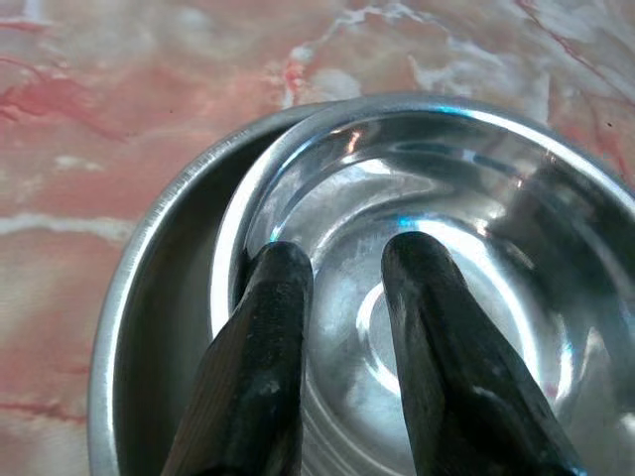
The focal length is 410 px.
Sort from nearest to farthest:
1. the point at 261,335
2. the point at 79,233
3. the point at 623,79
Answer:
the point at 261,335, the point at 79,233, the point at 623,79

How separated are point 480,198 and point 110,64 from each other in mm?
179

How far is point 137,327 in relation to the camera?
0.350ft

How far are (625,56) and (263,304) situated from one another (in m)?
0.390

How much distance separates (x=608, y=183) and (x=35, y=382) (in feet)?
0.647

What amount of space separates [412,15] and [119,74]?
195 millimetres

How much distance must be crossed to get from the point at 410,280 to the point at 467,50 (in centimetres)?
24.0

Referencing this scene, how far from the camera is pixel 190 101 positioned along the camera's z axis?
0.187 m

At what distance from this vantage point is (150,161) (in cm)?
16.5

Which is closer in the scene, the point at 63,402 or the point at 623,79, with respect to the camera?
the point at 63,402

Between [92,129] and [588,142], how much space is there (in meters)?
0.275

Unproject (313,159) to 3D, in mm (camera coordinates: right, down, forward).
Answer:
(-2, -25, 129)

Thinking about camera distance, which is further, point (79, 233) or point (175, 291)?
point (79, 233)

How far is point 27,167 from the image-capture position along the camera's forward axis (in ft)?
0.500

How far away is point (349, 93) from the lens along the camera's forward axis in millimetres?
214

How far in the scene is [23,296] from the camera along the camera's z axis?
129 millimetres

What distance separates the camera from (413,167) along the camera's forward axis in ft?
0.503

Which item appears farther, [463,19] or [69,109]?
[463,19]

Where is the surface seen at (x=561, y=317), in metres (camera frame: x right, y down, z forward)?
(0.093, 0.031, 0.151)

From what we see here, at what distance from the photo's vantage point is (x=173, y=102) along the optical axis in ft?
0.606

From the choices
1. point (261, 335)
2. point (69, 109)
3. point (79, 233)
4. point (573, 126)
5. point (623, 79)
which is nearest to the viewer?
point (261, 335)

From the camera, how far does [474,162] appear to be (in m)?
0.154

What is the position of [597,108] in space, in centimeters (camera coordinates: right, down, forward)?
(18.9, -8.7, 26.7)
